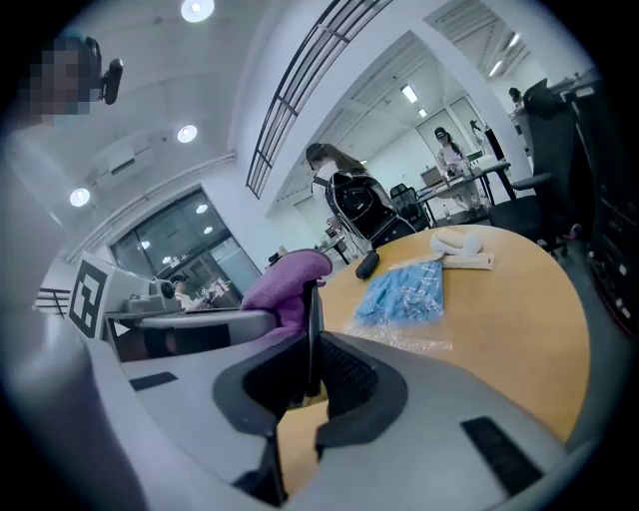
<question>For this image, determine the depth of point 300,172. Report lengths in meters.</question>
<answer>3.532 meters</answer>
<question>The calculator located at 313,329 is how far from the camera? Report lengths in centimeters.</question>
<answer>10.5 centimeters</answer>
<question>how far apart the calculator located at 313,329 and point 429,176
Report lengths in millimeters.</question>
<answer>6544 millimeters</answer>
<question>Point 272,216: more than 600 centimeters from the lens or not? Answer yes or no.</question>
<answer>No</answer>
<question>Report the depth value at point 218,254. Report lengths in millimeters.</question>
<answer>3754 millimeters</answer>
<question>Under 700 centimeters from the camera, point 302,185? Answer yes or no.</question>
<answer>Yes</answer>
